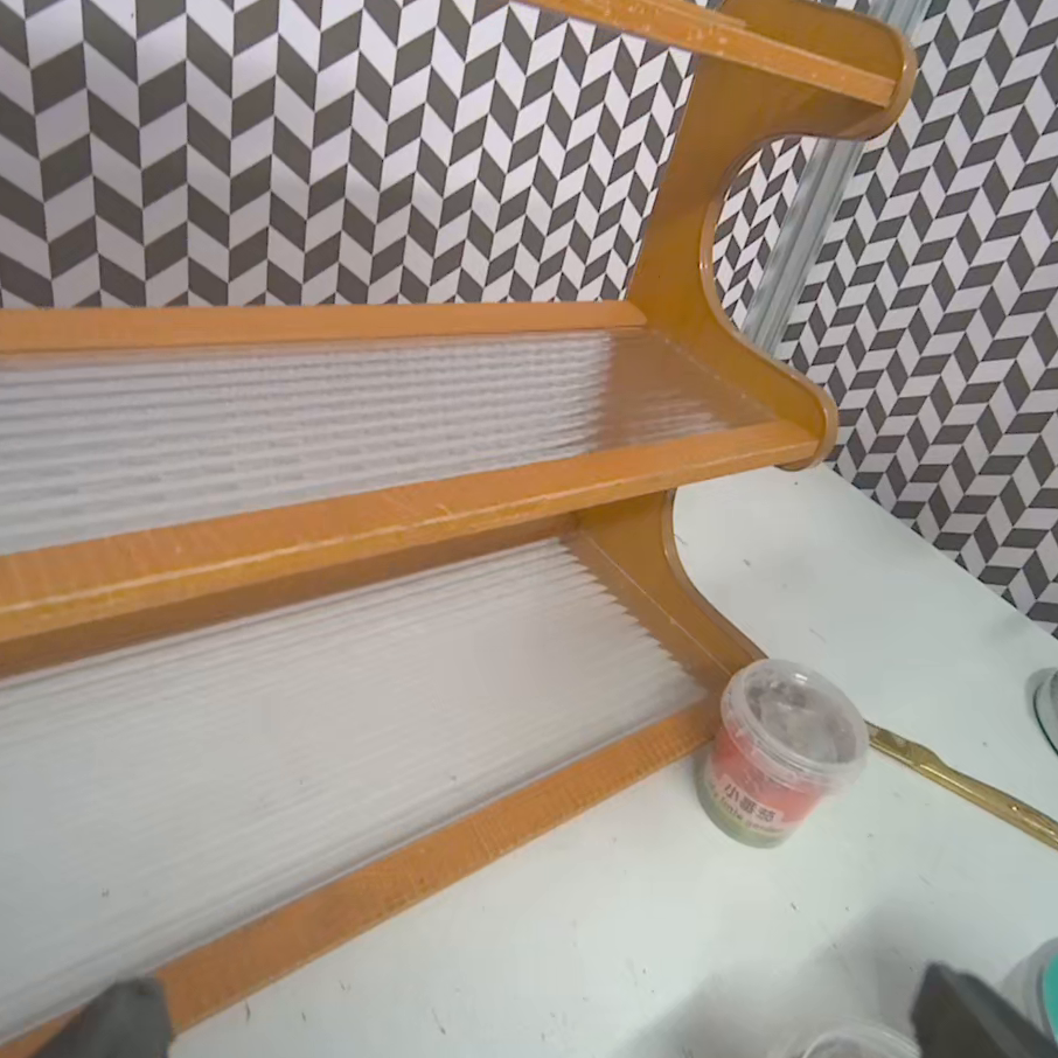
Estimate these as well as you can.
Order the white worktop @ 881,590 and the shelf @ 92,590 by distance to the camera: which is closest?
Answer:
shelf
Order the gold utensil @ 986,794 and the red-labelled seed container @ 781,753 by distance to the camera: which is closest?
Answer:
red-labelled seed container
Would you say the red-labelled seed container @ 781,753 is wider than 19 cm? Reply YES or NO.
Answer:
NO
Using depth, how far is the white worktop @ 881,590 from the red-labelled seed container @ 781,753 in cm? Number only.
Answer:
31.5
